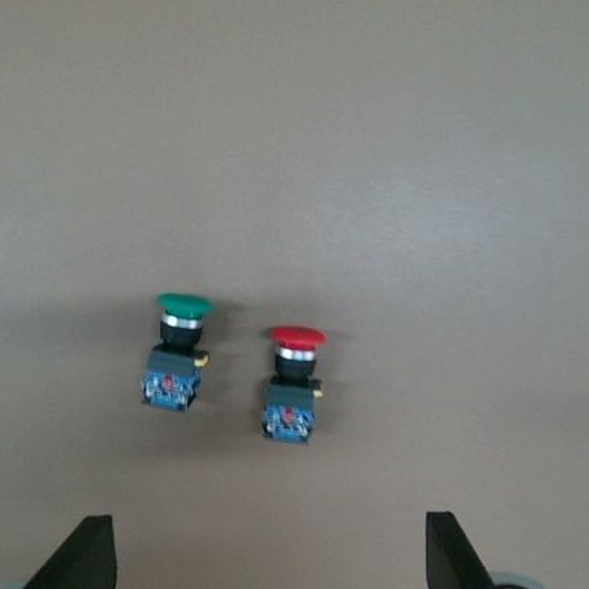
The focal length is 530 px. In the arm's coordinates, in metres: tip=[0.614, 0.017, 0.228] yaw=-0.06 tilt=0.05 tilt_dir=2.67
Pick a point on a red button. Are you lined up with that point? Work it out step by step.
Red button: at (293, 383)
Where the gripper would land: (301, 388)
Offset right in the image ≈ -0.006 m
Offset up in the image ≈ 0.003 m
Image right, in the arm's axes = (cos(yaw), sin(yaw)) = (cos(-0.06), sin(-0.06)) = (0.998, -0.060)
Image up, in the arm's axes = (-sin(yaw), cos(yaw)) = (0.060, 0.998)
Move = offset right × image right + offset up × image up = -0.006 × (0.998, -0.060) + 0.003 × (0.060, 0.998) = (-0.006, 0.003) m
New position = tip + move = (0.614, 0.017) + (-0.006, 0.003) = (0.608, 0.020) m
Length of the move = √((-0.006)² + 0.003²) = 0.007 m
Lined up (within 0.02 m)? 0.007 < 0.02, so yes
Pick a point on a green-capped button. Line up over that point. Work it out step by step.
Green-capped button: at (178, 354)
Where the gripper would land: (301, 388)
Offset right in the image ≈ -0.086 m
Offset up in the image ≈ 0.024 m
Image right, in the arm's axes = (cos(yaw), sin(yaw)) = (cos(-0.06), sin(-0.06)) = (0.998, -0.060)
Image up, in the arm's axes = (-sin(yaw), cos(yaw)) = (0.060, 0.998)
Move = offset right × image right + offset up × image up = -0.086 × (0.998, -0.060) + 0.024 × (0.060, 0.998) = (-0.084, 0.029) m
New position = tip + move = (0.614, 0.017) + (-0.084, 0.029) = (0.530, 0.046) m
Length of the move = √((-0.084)² + 0.029²) = 0.089 m
Lined up already (within 0.02 m)? 0.089 ≥ 0.02, so no
